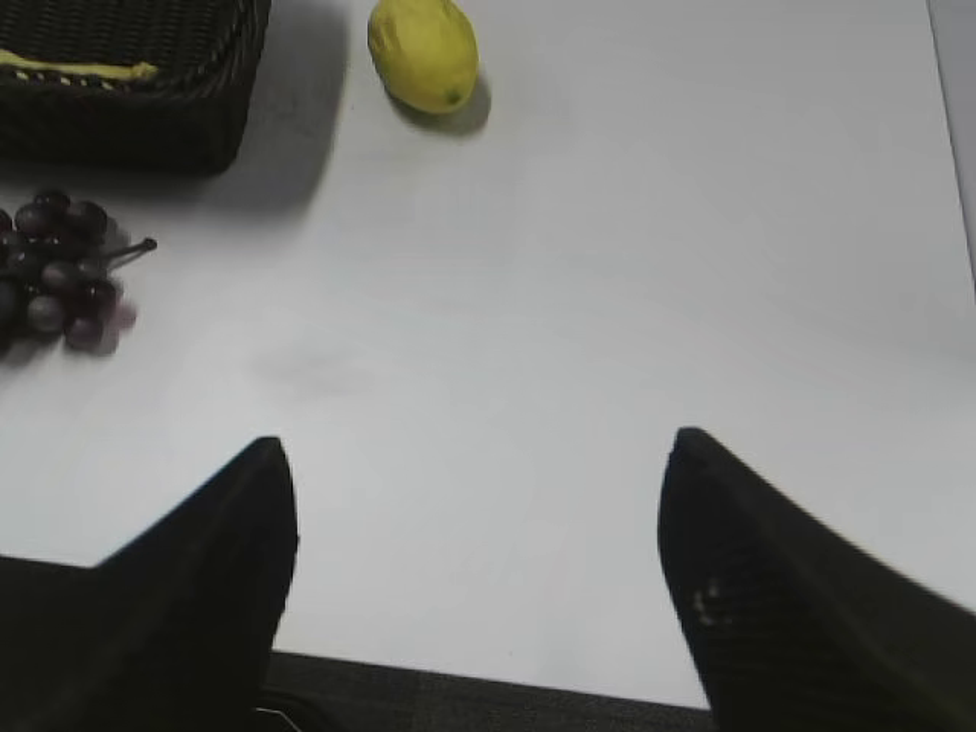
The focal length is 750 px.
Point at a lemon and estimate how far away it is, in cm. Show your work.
Location: (423, 54)
Opposite edges: (372, 58), (479, 58)
Size in pixels = 479 - 372 = 107 px
Real size ~ 6.2 cm
Depth = focal length * real size / size in pixels = 750 * 6.2 / 107 = 43.5 cm
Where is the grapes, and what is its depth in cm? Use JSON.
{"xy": [60, 282], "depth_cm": 36.2}
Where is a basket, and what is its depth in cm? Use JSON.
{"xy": [128, 122], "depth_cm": 36.1}
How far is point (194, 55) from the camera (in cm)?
45.5
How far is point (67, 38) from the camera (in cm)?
45.6
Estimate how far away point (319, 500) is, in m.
0.36
